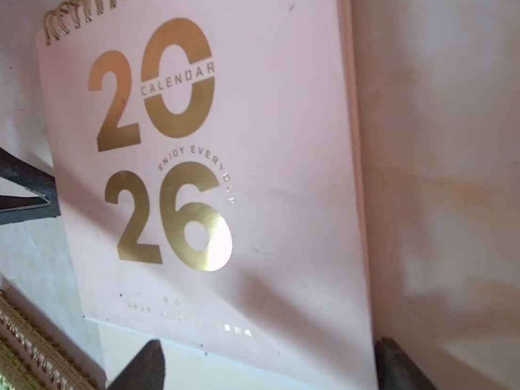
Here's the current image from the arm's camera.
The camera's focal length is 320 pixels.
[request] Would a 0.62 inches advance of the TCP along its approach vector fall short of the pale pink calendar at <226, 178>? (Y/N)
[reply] Y
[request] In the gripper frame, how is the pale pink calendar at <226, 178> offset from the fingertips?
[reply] Left 1.4 centimetres, up 4.1 centimetres, forward 3.2 centimetres
